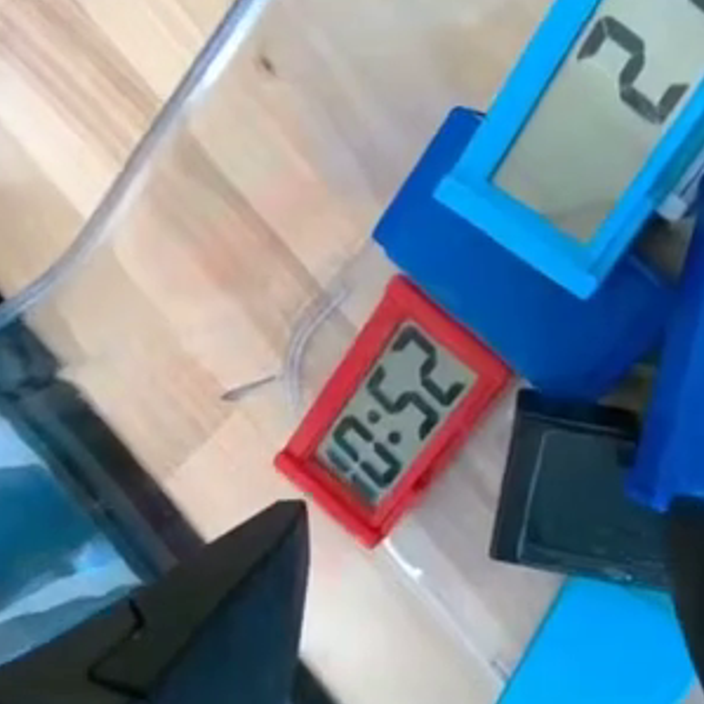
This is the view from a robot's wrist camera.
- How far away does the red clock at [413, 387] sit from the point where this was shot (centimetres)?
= 18.1
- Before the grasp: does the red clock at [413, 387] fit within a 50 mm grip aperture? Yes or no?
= yes
